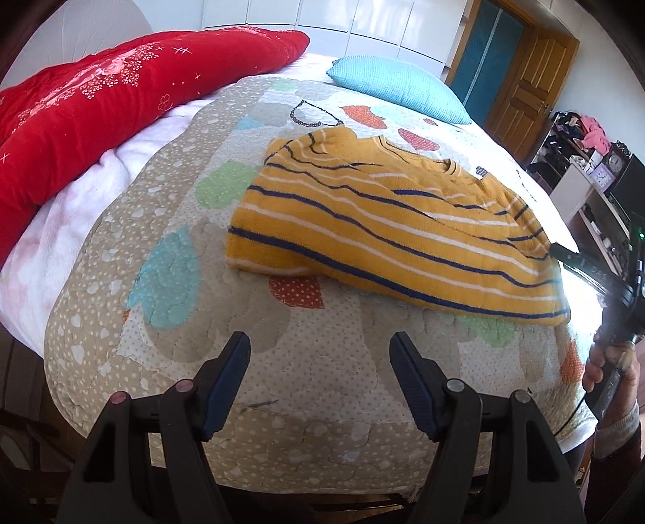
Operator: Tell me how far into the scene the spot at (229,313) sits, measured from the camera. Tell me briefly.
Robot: Depth: 158 mm.
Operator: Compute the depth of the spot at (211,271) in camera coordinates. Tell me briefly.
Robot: Roughly 174 mm from the viewpoint.
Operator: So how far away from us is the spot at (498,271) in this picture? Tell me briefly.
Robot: Somewhere near 194 mm.
